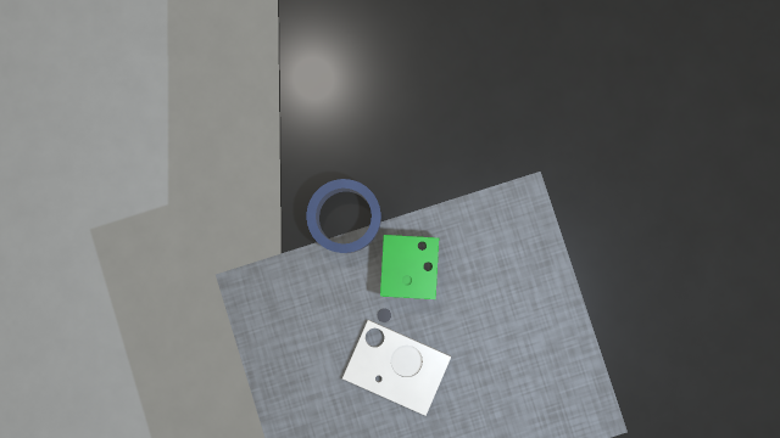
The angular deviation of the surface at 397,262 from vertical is 90 degrees.
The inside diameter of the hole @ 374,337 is 2.7 cm.
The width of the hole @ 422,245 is 1.2 cm.
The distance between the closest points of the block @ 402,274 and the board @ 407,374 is 3.9 cm.
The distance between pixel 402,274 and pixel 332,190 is 14.9 cm.
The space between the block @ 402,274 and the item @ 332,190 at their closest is 1.0 cm.
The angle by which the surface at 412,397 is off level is 0 degrees.
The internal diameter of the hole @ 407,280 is 1.4 cm.
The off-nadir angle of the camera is 3 degrees.
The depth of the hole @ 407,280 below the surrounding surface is 0.4 cm.
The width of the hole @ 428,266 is 1.3 cm.
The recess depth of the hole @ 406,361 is 0.6 cm.
